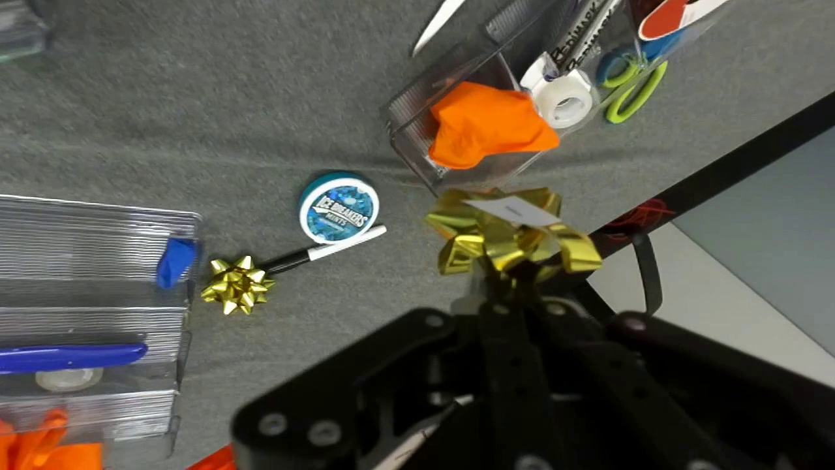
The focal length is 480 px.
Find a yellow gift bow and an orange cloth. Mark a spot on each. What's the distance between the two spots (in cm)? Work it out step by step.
Yellow gift bow: pixel (239, 284), depth ≈ 47.3 cm
Orange cloth: pixel (491, 123), depth ≈ 38.9 cm
Difference across the image ≈ 27.5 cm
Depth difference = 47.3 - 38.9 = 8.4 cm
Total distance = √(difference across the image² + depth difference²) = √(27.5² + 8.4²) = 28.8 cm
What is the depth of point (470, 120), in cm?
38.2
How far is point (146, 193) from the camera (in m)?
0.400
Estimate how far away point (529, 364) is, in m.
0.096
